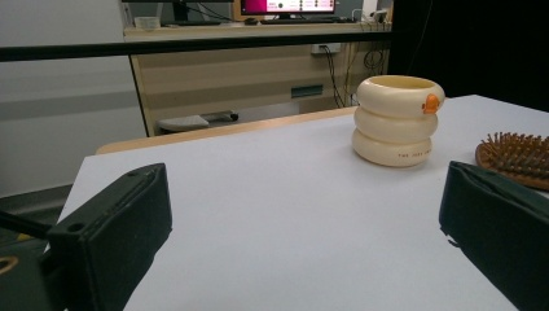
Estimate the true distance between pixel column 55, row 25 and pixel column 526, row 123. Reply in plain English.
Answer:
roughly 151.2 centimetres
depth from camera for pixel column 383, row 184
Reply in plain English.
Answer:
Its depth is about 32.4 centimetres.
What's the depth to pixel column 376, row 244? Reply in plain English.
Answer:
24.0 centimetres from the camera.
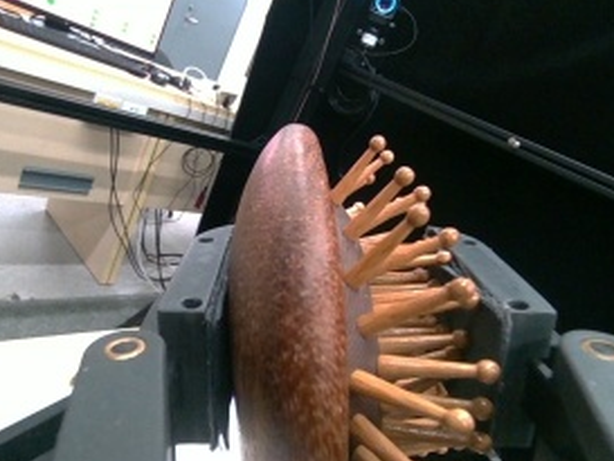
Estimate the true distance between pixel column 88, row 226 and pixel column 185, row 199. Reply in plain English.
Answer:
roughly 36.9 centimetres
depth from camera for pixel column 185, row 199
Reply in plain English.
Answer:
Its depth is about 175.5 centimetres.
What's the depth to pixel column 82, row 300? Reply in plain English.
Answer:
156.6 centimetres from the camera.
